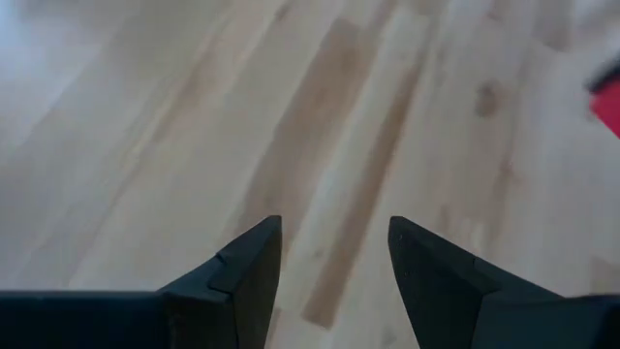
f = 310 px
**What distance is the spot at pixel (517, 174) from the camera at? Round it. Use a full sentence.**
The range from the camera to the spot at pixel (517, 174) is 26 cm.

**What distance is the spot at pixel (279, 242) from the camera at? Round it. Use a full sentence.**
The range from the camera to the spot at pixel (279, 242) is 9 cm.

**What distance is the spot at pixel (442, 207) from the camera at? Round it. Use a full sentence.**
The range from the camera to the spot at pixel (442, 207) is 24 cm.

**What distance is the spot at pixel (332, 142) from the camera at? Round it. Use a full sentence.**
The range from the camera to the spot at pixel (332, 142) is 24 cm.

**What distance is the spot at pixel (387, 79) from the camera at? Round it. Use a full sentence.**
The range from the camera to the spot at pixel (387, 79) is 26 cm.

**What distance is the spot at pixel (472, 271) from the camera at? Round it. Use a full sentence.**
The range from the camera to the spot at pixel (472, 271) is 7 cm.

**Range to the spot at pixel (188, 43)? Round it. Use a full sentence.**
From where the picture was taken, the spot at pixel (188, 43) is about 23 cm away.

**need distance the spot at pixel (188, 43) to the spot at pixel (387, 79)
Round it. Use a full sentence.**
A straight line from the spot at pixel (188, 43) to the spot at pixel (387, 79) would be 16 cm long.

